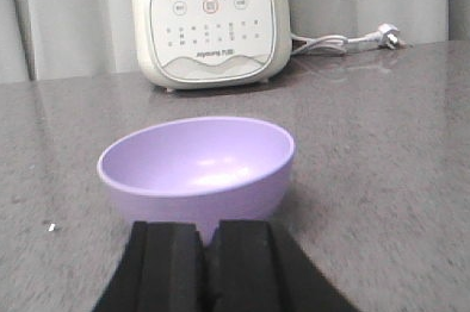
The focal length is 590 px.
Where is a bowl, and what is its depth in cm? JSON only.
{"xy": [204, 170], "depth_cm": 45.2}
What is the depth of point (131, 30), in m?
0.887
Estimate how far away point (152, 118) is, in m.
0.668
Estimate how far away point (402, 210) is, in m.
0.411
